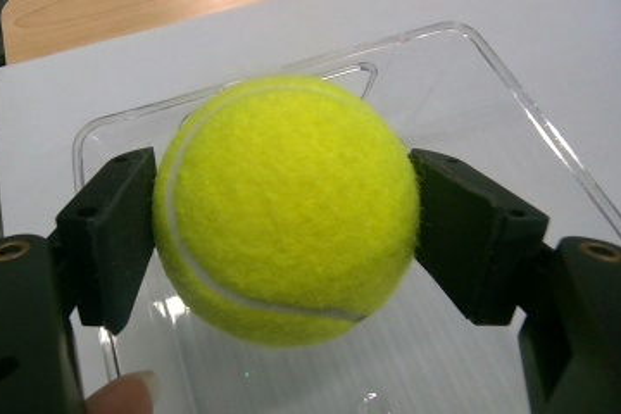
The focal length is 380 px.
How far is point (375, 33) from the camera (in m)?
0.24
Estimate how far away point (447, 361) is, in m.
0.17
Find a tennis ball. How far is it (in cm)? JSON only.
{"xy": [285, 199], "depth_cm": 8.3}
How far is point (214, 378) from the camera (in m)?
0.16
